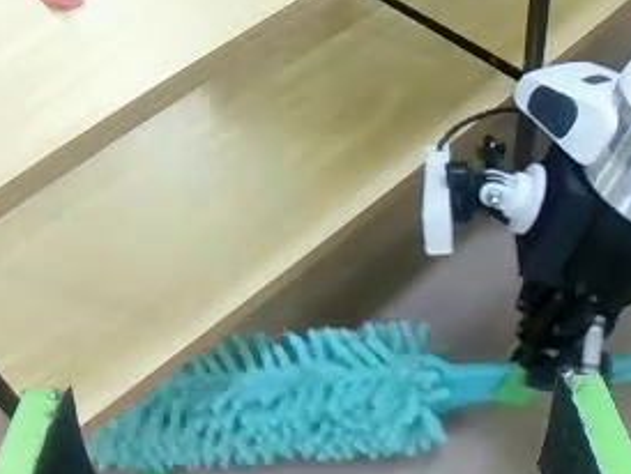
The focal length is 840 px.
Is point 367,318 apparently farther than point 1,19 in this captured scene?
Yes

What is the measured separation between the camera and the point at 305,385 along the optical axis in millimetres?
552

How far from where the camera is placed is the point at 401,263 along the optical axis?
69.4cm

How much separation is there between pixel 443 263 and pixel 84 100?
403mm

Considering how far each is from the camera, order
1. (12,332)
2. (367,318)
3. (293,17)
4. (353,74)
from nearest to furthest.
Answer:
(293,17) < (12,332) < (353,74) < (367,318)

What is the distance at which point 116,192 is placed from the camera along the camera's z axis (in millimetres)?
561

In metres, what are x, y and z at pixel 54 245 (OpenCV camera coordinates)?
(-0.174, 0.007, 0.538)

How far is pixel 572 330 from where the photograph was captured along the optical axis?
1.530 ft

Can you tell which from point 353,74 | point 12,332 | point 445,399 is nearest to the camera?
point 12,332

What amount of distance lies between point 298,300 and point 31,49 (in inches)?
14.06

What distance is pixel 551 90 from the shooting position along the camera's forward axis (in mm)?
425

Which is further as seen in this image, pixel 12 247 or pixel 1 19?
pixel 12 247

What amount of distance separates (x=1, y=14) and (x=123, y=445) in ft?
1.046

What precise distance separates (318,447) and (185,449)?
0.094 metres

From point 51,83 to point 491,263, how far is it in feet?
1.404

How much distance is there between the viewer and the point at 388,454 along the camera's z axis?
0.595m

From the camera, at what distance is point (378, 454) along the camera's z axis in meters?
0.558

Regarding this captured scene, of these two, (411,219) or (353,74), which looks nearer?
(353,74)

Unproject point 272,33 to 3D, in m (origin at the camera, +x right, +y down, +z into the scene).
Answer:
(-0.020, -0.094, 0.380)

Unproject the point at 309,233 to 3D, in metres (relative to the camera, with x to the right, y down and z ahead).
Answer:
(-0.004, -0.002, 0.523)

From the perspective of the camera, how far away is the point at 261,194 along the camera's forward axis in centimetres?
54.6

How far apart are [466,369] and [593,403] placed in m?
0.425

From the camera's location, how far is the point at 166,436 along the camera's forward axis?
0.571 meters
